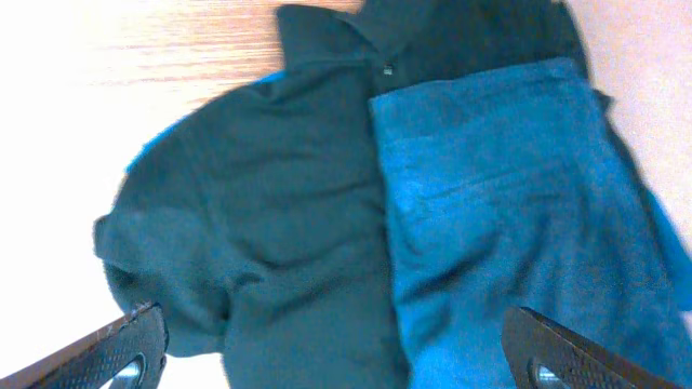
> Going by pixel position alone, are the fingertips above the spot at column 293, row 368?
Yes.
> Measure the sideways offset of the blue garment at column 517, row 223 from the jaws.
14.1 cm to the right to line up with the blue garment at column 517, row 223.
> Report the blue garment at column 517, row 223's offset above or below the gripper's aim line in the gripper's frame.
The up/down move of the end effector in its own frame that lines it up with the blue garment at column 517, row 223 is 6.9 cm down.
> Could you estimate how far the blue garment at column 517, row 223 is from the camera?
28.3 cm or so.
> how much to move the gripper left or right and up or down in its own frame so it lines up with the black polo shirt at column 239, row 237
To center the black polo shirt at column 239, row 237 on the tool axis, the gripper moves 7.2 cm to the left and 5.6 cm down.
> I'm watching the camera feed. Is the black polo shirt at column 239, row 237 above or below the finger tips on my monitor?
The black polo shirt at column 239, row 237 appears above the finger tips in the picture.
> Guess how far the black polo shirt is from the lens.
Approximately 24.1 cm.
